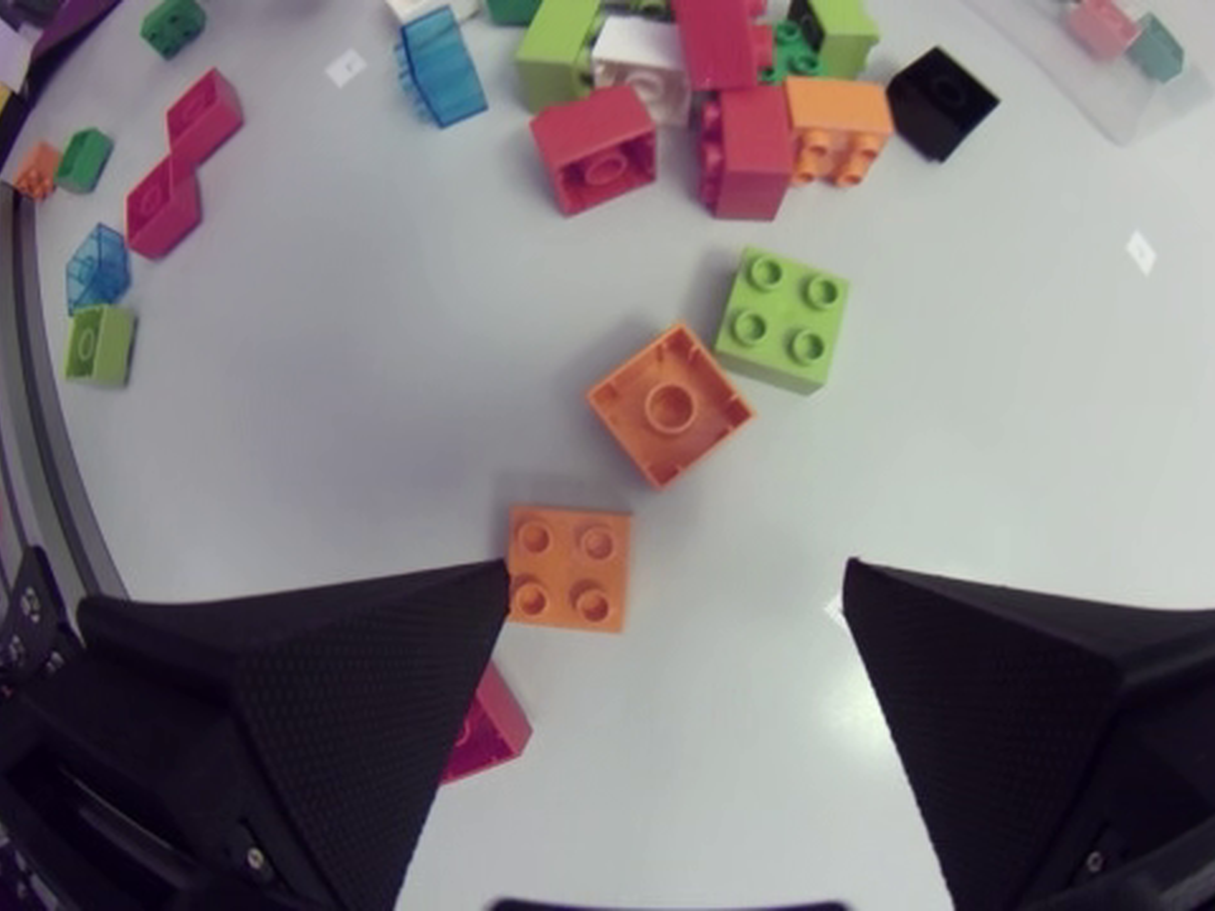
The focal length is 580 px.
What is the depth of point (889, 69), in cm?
18.3
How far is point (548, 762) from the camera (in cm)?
15.3
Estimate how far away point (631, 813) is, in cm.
15.3
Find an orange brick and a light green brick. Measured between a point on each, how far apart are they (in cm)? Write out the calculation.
Orange brick: pixel (570, 568), depth ≈ 14.2 cm
Light green brick: pixel (780, 320), depth ≈ 15.0 cm
Gap in the image plane ≈ 8.4 cm
Depth gap = 15.0 - 14.2 = 0.8 cm
Total distance = sqrt(gap in the image plane^2 + depth gap^2) = sqrt(8.4^2 + 0.8^2) = 8.4 cm
